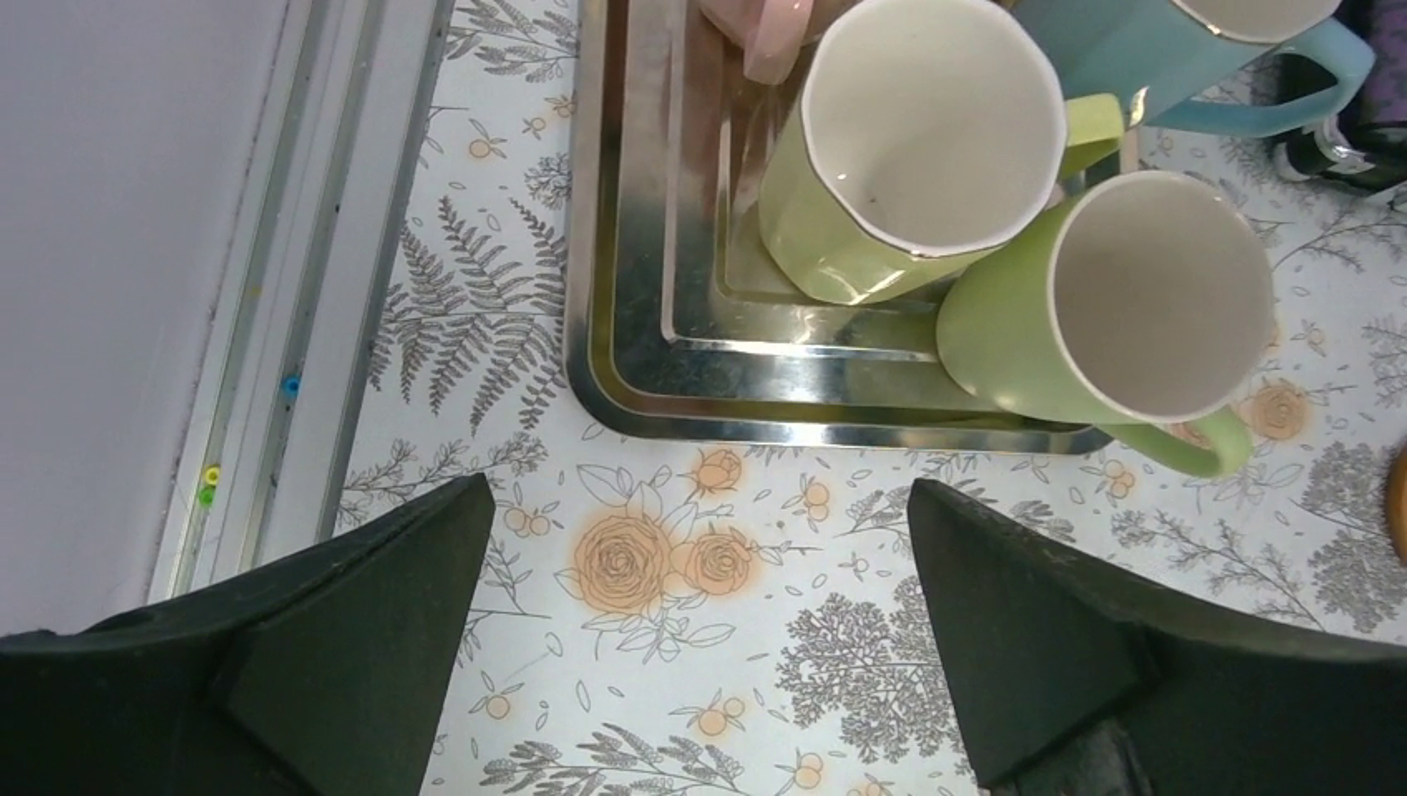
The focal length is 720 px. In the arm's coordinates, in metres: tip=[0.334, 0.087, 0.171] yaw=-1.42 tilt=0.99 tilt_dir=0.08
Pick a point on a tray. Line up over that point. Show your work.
Tray: at (710, 357)
Where the gripper would land: (661, 492)
Gap right in the image: about 0.021 m
Gap up in the image: about 0.059 m
Image right, in the arm's axes = (cos(yaw), sin(yaw)) = (cos(-1.42), sin(-1.42)) = (0.150, -0.989)
Image up, in the arm's axes = (-sin(yaw), cos(yaw)) = (0.989, 0.150)
Move = gap right * image right + gap up * image up = 0.021 * (0.150, -0.989) + 0.059 * (0.989, 0.150) = (0.062, -0.012) m
New position = tip + move = (0.334, 0.087) + (0.062, -0.012) = (0.396, 0.075) m
Distance to move = sqrt(0.062^2 + (-0.012)^2) = 0.063 m
Lined up already (within 0.02 m)? 0.063 >= 0.02, so no
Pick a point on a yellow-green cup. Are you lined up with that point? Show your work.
Yellow-green cup: at (929, 141)
Where the gripper would land: (661, 492)
Gap right in the image: about 0.098 m
Gap up in the image: about 0.134 m
Image right, in the arm's axes = (cos(yaw), sin(yaw)) = (cos(-1.42), sin(-1.42)) = (0.150, -0.989)
Image up, in the arm's axes = (-sin(yaw), cos(yaw)) = (0.989, 0.150)
Move = gap right * image right + gap up * image up = 0.098 * (0.150, -0.989) + 0.134 * (0.989, 0.150) = (0.147, -0.077) m
New position = tip + move = (0.334, 0.087) + (0.147, -0.077) = (0.481, 0.010) m
Distance to move = sqrt(0.147^2 + (-0.077)^2) = 0.166 m
Lined up (within 0.02 m)? 0.166 >= 0.02, so no
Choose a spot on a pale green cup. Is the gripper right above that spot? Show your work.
Pale green cup: at (1105, 324)
Where the gripper would land: (661, 492)
Gap right in the image: about 0.184 m
Gap up in the image: about 0.071 m
Image right, in the arm's axes = (cos(yaw), sin(yaw)) = (cos(-1.42), sin(-1.42)) = (0.150, -0.989)
Image up, in the arm's axes = (-sin(yaw), cos(yaw)) = (0.989, 0.150)
Move = gap right * image right + gap up * image up = 0.184 * (0.150, -0.989) + 0.071 * (0.989, 0.150) = (0.098, -0.171) m
New position = tip + move = (0.334, 0.087) + (0.098, -0.171) = (0.432, -0.084) m
Distance to move = sqrt(0.098^2 + (-0.171)^2) = 0.197 m
Lined up (within 0.02 m)? 0.197 >= 0.02, so no
